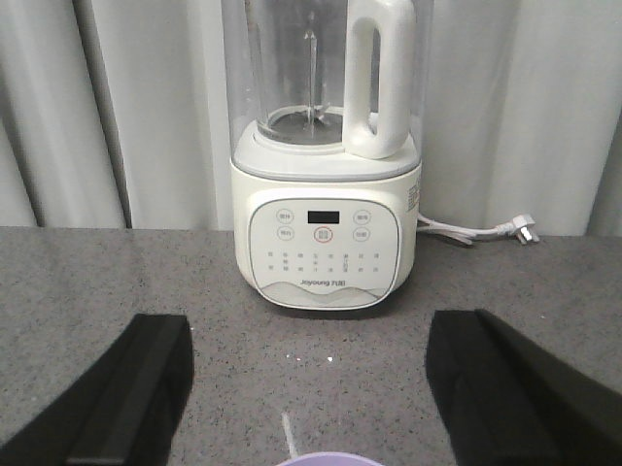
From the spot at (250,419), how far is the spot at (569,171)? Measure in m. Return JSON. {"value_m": 0.49}
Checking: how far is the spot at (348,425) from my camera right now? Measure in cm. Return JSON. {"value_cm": 41}
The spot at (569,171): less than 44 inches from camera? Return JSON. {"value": true}
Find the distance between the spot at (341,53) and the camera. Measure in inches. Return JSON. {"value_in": 18}
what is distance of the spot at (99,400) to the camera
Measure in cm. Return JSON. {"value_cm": 8}
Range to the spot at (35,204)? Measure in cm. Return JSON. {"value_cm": 70}
